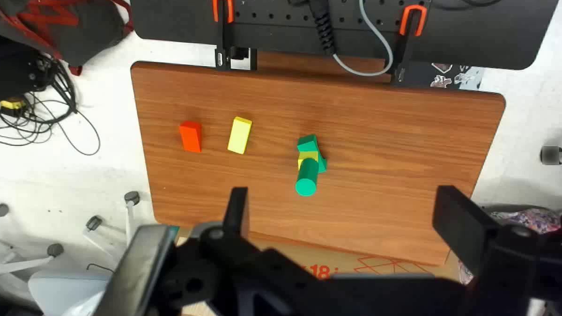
Could you check if pixel (193, 211) is closer to the camera than 0.6 m? (Y/N)
N
Given 0.3 m, is the clamps at (223, 36) nearer the camera than that? (Y/N)
N
Tell me the distance from the camera to the green block at (308, 176).
0.48 m
Range to pixel (135, 222)?
1.98 m
Which sits further from the lens, pixel (34, 188) or pixel (546, 58)?
pixel (34, 188)
From the viewpoint of this shot, is pixel (386, 187) under 0.3 m away? (Y/N)
N
